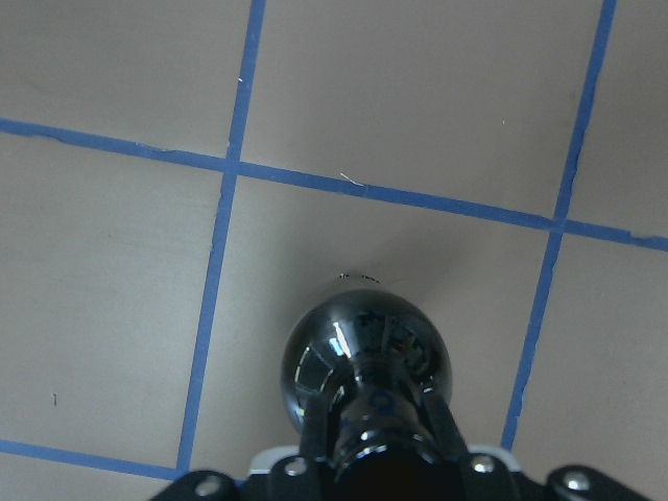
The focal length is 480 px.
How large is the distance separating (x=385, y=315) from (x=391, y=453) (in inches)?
3.58

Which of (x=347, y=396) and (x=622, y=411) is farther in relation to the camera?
(x=622, y=411)

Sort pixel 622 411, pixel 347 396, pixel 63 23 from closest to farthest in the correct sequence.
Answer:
pixel 347 396 < pixel 63 23 < pixel 622 411

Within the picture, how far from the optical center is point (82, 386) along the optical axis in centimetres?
36.2

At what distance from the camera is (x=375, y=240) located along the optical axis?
1.158 ft

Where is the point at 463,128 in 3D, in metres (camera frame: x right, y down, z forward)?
(0.090, -0.086, 0.345)

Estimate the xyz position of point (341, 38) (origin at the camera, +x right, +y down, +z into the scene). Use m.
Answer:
(0.002, -0.148, 0.338)

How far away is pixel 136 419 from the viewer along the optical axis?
0.365 metres

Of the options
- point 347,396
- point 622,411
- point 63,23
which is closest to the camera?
point 347,396

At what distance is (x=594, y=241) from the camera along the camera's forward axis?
1.163ft

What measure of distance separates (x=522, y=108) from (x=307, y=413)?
0.938ft

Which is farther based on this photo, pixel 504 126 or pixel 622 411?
pixel 622 411

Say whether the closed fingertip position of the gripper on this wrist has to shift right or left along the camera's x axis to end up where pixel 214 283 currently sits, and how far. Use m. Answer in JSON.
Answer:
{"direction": "left", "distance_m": 0.103}

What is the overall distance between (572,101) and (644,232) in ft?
0.361

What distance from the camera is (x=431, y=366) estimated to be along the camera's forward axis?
0.202 meters

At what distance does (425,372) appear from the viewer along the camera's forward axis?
0.656ft

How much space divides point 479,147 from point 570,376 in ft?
0.609

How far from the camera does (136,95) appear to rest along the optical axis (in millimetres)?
341

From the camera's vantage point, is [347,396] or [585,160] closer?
[347,396]

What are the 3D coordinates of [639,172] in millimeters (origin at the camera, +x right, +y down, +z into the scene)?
(218, -56, 350)

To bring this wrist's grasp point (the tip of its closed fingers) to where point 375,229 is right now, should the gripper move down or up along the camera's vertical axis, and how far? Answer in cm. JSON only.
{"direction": "up", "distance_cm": 7.3}

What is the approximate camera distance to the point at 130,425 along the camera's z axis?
1.200 feet

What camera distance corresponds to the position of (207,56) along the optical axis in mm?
339

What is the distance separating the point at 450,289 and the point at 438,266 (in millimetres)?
19

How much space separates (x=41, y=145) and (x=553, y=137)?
36.7cm

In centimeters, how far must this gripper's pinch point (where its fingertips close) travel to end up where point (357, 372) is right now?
2.1

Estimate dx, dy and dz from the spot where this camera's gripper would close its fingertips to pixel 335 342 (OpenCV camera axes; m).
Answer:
(-0.013, -0.021, 0.033)
